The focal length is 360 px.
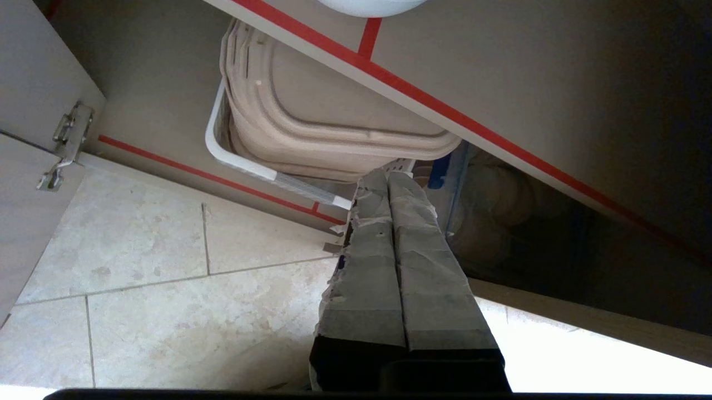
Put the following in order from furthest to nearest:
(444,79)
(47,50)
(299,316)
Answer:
(299,316)
(47,50)
(444,79)

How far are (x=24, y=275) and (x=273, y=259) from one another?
362 millimetres

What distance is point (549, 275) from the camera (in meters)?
0.614

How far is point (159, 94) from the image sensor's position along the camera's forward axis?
55.2cm

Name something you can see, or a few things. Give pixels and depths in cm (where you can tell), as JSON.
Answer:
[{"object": "basket", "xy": [245, 166], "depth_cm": 41.3}, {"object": "dish", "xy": [369, 6]}]

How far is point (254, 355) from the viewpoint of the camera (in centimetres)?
68.5

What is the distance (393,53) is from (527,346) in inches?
38.81

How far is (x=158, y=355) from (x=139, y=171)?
1.068 ft

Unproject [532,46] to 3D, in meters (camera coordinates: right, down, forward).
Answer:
(0.150, -0.136, 0.307)

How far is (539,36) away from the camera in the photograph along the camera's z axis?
311 mm

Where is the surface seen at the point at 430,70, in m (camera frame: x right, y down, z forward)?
(0.054, -0.097, 0.262)

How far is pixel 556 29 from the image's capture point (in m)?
0.321

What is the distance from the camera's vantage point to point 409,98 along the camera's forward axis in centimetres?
25.6

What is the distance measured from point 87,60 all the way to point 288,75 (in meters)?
0.394

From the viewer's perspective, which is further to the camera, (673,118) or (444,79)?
(673,118)

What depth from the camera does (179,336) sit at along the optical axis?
63.1cm

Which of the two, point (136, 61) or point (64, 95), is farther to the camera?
point (136, 61)

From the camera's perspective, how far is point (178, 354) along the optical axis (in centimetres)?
63.0
